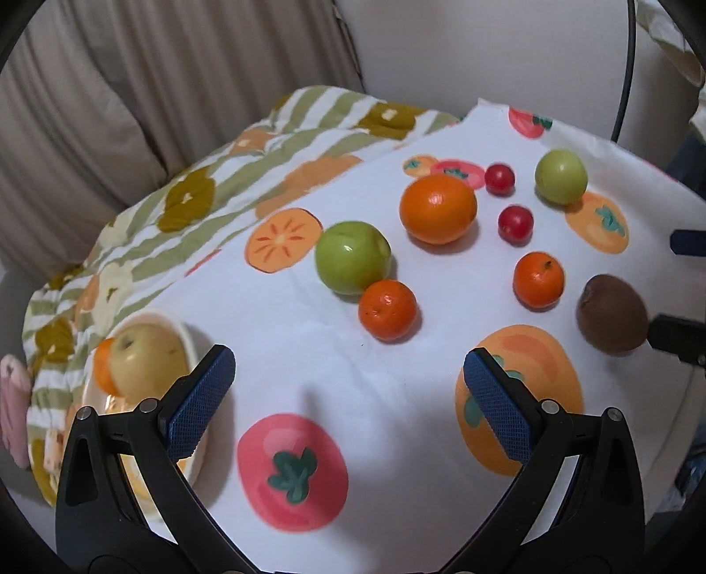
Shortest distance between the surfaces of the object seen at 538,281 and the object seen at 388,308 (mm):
69
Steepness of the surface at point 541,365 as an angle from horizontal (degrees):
0
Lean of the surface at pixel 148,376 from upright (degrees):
34
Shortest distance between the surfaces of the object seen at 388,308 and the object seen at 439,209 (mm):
45
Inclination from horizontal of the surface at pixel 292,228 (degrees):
1
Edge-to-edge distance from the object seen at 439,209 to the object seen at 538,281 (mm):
45
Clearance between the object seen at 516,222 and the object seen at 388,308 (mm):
95
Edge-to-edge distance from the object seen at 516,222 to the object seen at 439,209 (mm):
25
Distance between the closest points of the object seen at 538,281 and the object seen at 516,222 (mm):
33
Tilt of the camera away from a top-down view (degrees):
36
